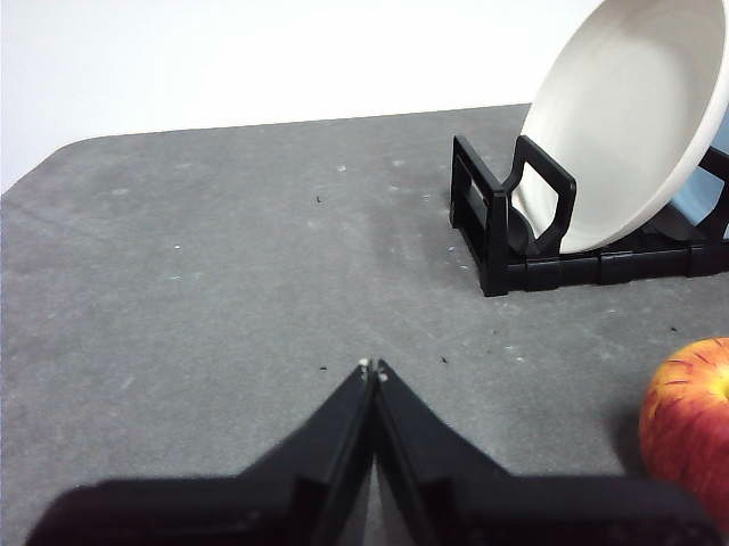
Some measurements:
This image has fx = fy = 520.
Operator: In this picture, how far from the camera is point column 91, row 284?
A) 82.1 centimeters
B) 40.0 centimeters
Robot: B)
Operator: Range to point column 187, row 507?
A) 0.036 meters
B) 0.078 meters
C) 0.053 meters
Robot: C)
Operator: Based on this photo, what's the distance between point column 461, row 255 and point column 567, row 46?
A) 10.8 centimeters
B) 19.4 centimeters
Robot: B)
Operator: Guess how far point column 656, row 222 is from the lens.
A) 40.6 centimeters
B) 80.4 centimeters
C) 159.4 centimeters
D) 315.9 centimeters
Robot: A)
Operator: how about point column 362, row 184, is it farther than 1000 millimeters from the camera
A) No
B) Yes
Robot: A)
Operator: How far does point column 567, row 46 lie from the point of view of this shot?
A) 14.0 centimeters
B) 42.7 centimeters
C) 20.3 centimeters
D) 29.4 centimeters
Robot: B)
